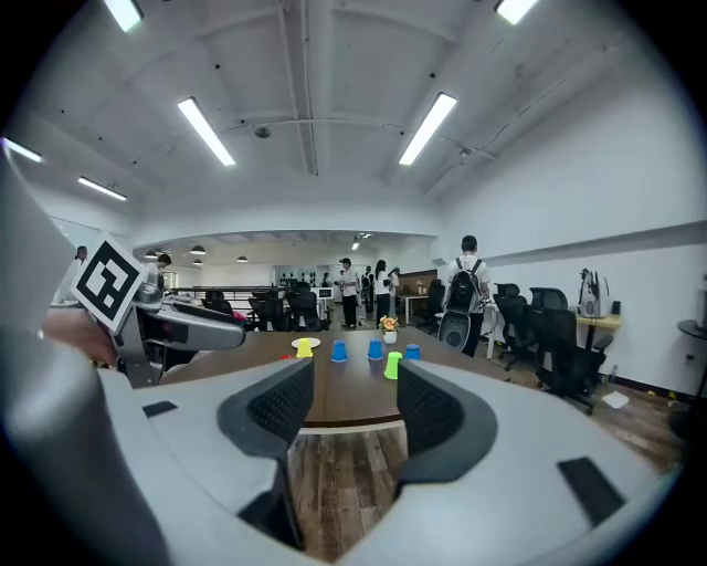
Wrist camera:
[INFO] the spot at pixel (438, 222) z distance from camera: 3.35 m
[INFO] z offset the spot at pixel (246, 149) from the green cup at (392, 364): 1.71 m
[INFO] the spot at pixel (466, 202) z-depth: 2.56 m
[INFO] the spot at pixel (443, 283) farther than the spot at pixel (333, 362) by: 2.77 m
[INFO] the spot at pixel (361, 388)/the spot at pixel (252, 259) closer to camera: the spot at pixel (361, 388)
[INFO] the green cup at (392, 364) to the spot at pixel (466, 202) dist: 3.27 m
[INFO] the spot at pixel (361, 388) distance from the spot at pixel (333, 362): 0.22 m
